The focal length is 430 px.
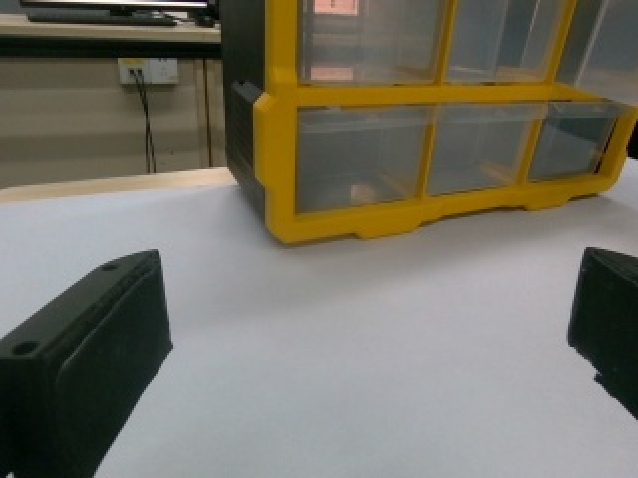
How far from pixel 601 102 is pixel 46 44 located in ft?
4.53

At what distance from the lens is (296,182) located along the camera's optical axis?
1.049 feet

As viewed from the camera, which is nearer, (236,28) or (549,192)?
(236,28)

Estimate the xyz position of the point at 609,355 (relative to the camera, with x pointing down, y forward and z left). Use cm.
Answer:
(2.3, 8.2, -5.6)

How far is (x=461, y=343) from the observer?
255mm

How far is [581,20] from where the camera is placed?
1.153ft

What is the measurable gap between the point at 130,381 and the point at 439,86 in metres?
0.31

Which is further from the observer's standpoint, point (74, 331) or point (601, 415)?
point (601, 415)

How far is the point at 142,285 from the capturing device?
8.2 centimetres

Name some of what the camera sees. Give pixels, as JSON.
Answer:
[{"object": "cable", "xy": [146, 116]}]

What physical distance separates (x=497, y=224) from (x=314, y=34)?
0.791 ft

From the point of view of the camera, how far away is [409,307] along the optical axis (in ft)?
0.93

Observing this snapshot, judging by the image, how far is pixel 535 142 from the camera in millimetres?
401

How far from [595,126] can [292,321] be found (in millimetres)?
381

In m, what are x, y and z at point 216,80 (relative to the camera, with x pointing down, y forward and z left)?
(-0.638, 1.744, 0.412)

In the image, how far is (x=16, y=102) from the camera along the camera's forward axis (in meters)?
1.56

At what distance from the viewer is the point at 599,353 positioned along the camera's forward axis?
85 mm

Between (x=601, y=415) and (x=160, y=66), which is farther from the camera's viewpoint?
(x=160, y=66)
